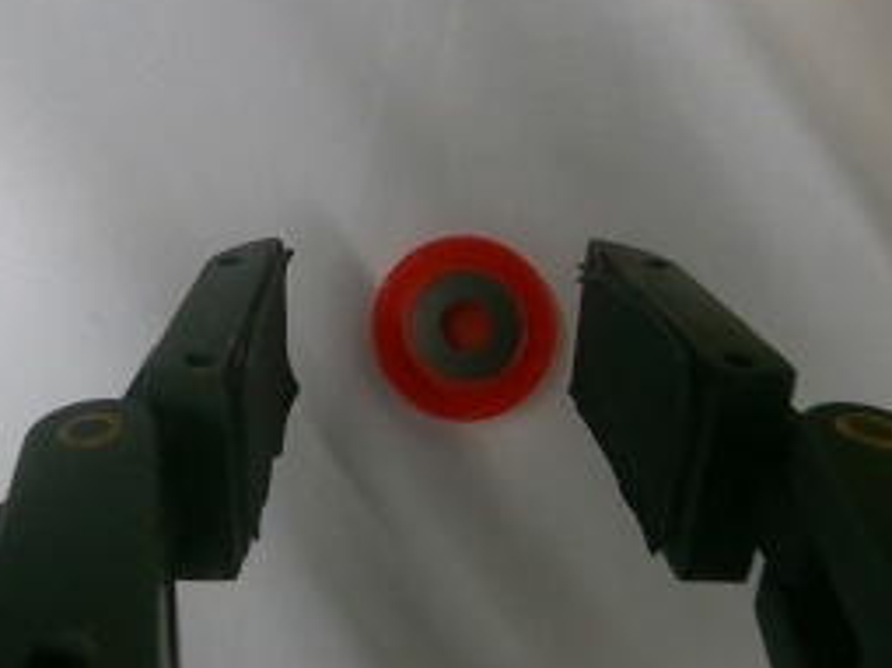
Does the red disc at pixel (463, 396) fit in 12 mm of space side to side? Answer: no
